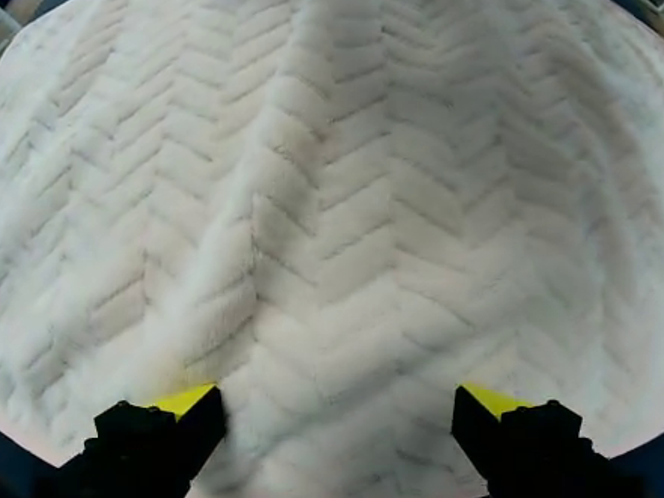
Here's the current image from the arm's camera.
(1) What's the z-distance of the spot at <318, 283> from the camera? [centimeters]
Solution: 10.5 cm.
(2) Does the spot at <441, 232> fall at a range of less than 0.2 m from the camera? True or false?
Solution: True.
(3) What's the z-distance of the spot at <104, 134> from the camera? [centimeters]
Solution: 11.0 cm.
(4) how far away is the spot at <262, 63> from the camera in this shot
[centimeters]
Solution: 11.4 cm.
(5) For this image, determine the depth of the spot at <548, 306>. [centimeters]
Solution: 10.5 cm.
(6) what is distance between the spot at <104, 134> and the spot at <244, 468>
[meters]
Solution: 0.153 m.
